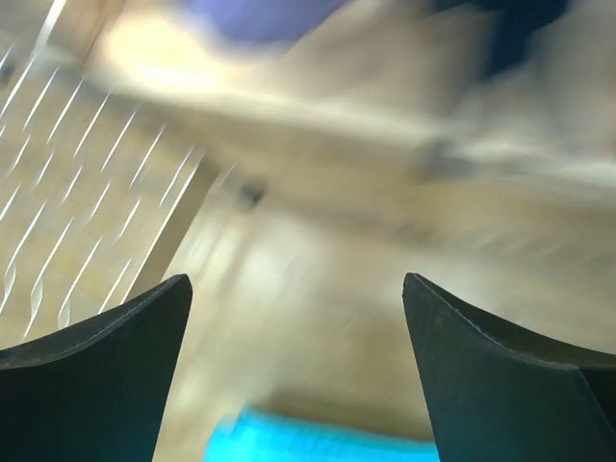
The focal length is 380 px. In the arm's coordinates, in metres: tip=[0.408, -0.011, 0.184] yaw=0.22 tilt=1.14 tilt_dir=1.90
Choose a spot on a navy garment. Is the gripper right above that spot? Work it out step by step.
Navy garment: at (523, 18)
Going straight down, the gripper lands at: (350, 307)
Gap right in the image ≈ 0.158 m
Gap up in the image ≈ 0.234 m
Image right, in the arm's axes = (cos(yaw), sin(yaw)) = (cos(0.22), sin(0.22)) = (0.976, 0.218)
Image up, in the arm's axes = (-sin(yaw), cos(yaw)) = (-0.218, 0.976)
Move = gap right × image right + gap up × image up = 0.158 × (0.976, 0.218) + 0.234 × (-0.218, 0.976) = (0.103, 0.263) m
Goal = tip + move = (0.408, -0.011) + (0.103, 0.263) = (0.511, 0.252) m
Distance to move = √(0.103² + 0.263²) = 0.282 m
Lined up (within 0.02 m)? 0.282 ≥ 0.02, so no
